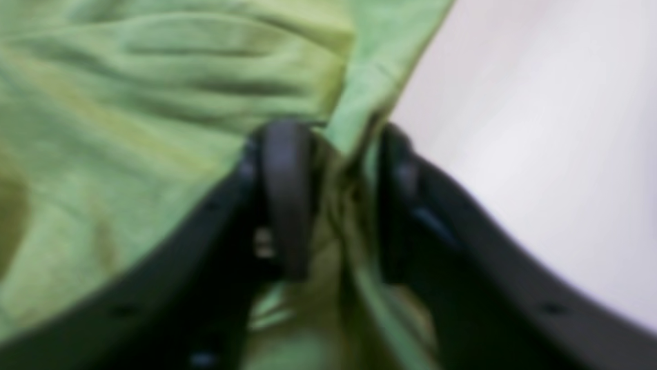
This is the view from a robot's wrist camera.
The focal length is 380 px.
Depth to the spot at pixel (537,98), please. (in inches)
4.3
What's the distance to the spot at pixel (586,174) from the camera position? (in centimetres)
10.9
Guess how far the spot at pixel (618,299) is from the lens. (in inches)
4.3
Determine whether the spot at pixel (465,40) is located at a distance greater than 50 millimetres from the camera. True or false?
True
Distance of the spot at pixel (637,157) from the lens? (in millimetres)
108
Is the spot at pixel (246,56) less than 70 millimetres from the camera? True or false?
False
